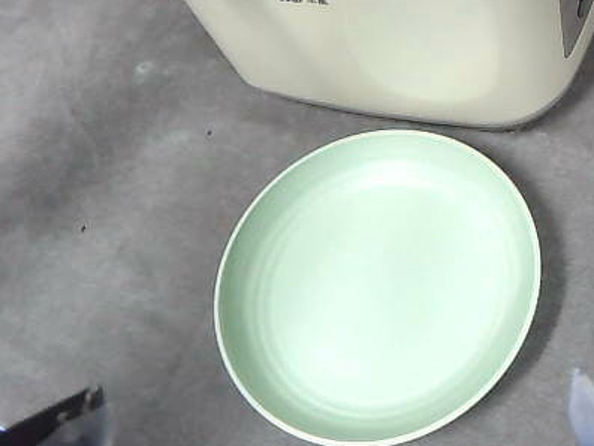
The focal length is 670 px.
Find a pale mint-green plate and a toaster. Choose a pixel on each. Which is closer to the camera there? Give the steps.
Pale mint-green plate: at (380, 273), depth ≈ 41.1 cm
Toaster: at (452, 21), depth ≈ 33.2 cm
Depths: 33.2 < 41.1
Answer: toaster
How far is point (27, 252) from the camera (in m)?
0.52
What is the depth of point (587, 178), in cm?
39.5
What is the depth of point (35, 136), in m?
0.57
